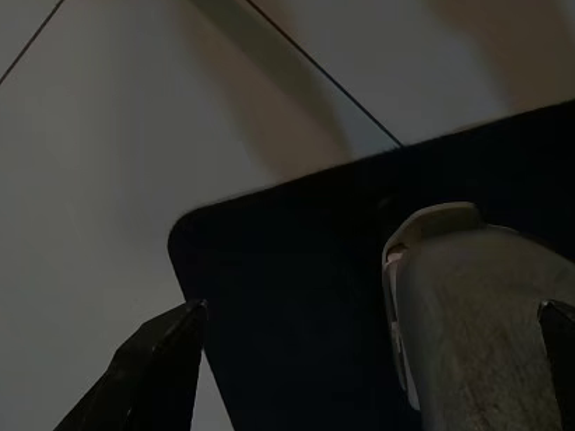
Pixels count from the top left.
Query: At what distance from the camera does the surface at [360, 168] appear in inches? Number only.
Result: 23.8
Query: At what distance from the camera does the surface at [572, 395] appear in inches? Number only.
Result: 3.7
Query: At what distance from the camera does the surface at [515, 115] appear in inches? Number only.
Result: 23.0
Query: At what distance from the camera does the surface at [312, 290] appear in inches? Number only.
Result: 24.5
